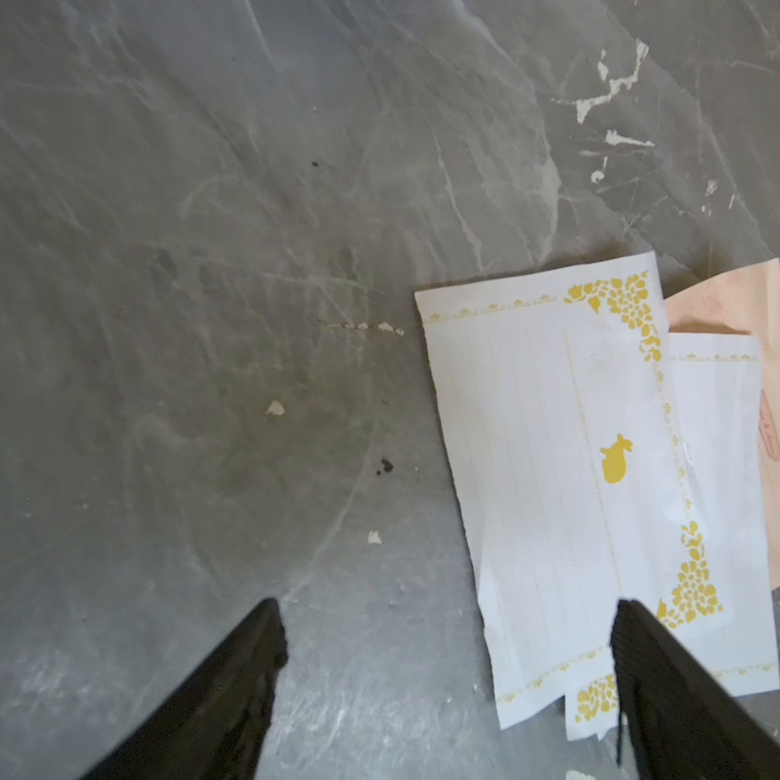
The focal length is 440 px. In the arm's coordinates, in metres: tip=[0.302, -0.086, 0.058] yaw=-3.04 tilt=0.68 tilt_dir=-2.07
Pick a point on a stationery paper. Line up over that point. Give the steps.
Stationery paper: at (545, 348)
Going straight down, the gripper lands at: (379, 557)
Offset right in the image ≈ 0.063 m
Offset up in the image ≈ 0.067 m
Image right, in the arm's axes = (cos(yaw), sin(yaw)) = (cos(-3.04), sin(-3.04)) = (-0.995, -0.101)
Image up, in the arm's axes = (-sin(yaw), cos(yaw)) = (0.101, -0.995)
Move = offset right × image right + offset up × image up = 0.063 × (-0.995, -0.101) + 0.067 × (0.101, -0.995) = (-0.056, -0.073) m
Target = tip + move = (0.302, -0.086) + (-0.056, -0.073) = (0.246, -0.159) m
Length of the move = √((-0.056)² + (-0.073)²) = 0.092 m
Lined up already (within 0.02 m)? 0.092 ≥ 0.02, so no
